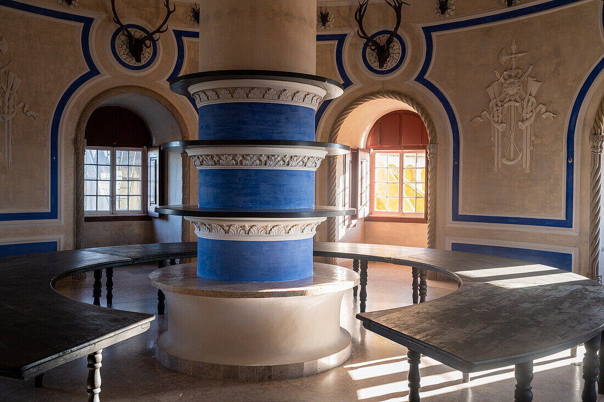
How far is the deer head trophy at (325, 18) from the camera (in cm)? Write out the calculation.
Endpoints: (325, 6), (325, 27)
True size ≈ 30.0 cm
Size in pixels = 27 − 6 = 21 px
Focal length ≈ 500 px
Distance from the camera = focal length × true size ÷ size in pixels = 500 × 30.0 ÷ 21 = 714.3 cm
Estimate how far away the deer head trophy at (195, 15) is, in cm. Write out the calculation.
Endpoints: (196, 4), (196, 24)
True size ≈ 28.7 cm
Size in pixels = 24 − 4 = 20 px
Distance from the camera = focal length × true size ÷ size in pixels = 500 × 28.7 ÷ 20 = 717.5 cm
